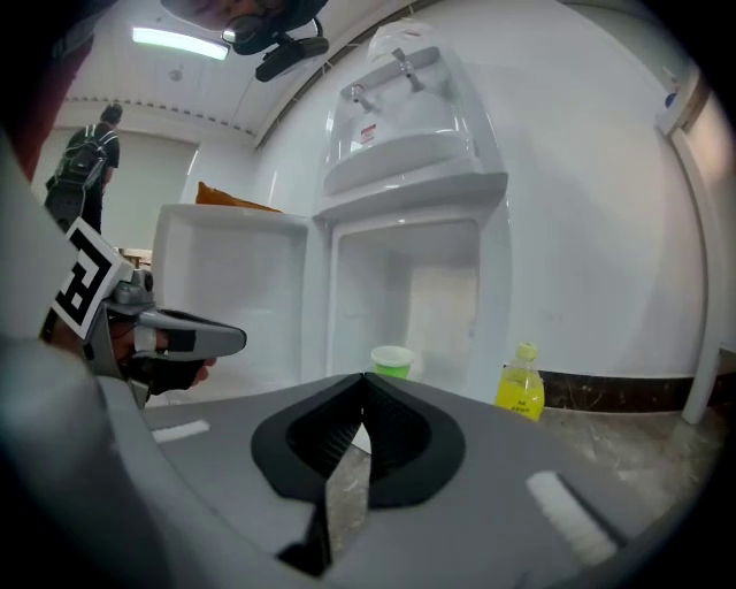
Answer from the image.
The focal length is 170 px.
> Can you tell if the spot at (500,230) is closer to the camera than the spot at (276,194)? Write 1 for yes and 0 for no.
1
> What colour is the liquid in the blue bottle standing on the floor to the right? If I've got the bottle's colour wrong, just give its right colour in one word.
Yellow
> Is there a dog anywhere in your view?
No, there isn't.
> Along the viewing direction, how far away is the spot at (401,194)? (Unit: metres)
roughly 0.216 metres
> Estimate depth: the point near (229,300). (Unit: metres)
roughly 0.266 metres
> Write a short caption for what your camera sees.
Gripper facing an open white water dispenser
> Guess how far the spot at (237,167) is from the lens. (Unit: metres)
roughly 2.528 metres
